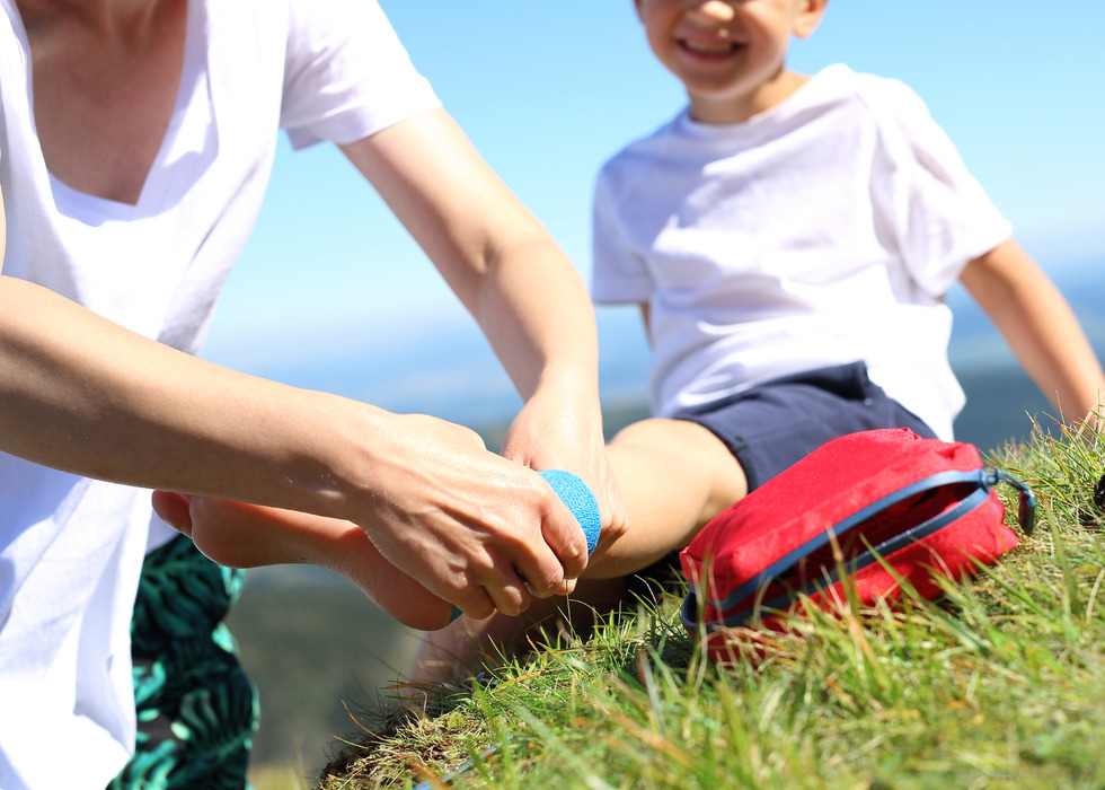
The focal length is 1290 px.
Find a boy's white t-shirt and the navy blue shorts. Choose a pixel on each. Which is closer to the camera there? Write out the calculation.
Boy's white t-shirt: at (795, 245), depth: about 110.4 cm
Navy blue shorts: at (799, 417), depth: about 95.1 cm
Compare the depths: 95.1 < 110.4
Closer: navy blue shorts
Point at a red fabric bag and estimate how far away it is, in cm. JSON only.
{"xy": [852, 516], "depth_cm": 65.4}
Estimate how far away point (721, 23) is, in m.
1.111
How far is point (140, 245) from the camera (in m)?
0.846
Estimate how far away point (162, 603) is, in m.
0.965
